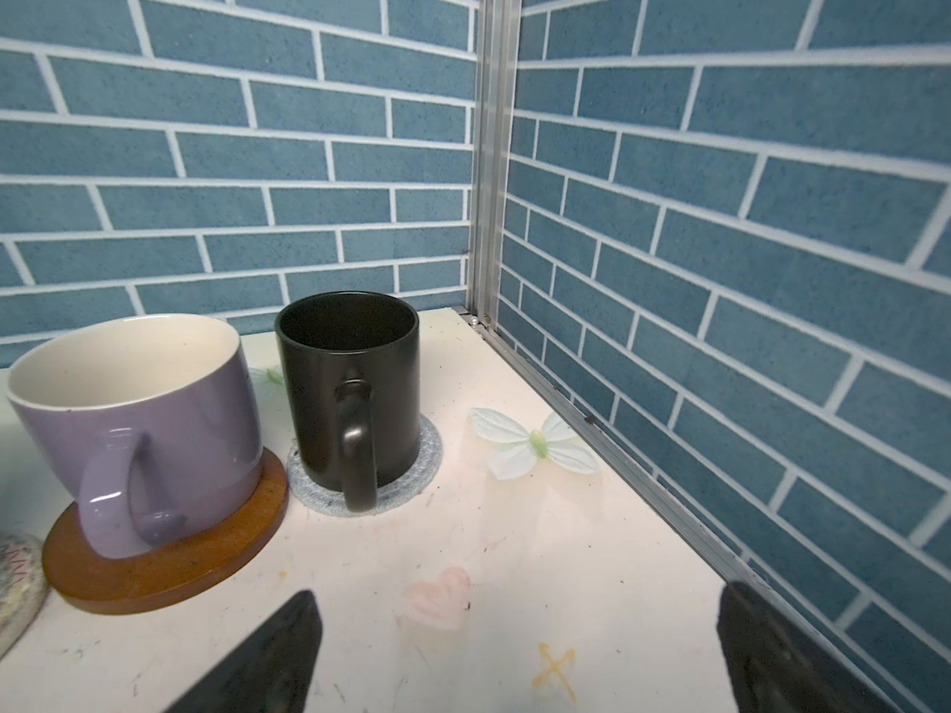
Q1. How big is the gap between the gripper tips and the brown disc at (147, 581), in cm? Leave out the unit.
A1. 21.4

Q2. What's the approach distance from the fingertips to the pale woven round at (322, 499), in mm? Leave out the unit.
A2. 132

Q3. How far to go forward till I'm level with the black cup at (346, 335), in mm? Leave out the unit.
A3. 203

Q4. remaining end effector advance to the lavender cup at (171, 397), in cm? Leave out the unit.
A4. 9.2

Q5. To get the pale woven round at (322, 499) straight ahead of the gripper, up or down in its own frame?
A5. down

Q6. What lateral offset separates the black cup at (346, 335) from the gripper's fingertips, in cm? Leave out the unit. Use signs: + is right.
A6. -11.8

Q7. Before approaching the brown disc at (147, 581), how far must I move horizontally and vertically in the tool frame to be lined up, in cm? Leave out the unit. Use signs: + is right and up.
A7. [-18.1, -8.8]

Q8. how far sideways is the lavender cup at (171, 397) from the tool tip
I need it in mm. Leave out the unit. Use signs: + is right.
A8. -152

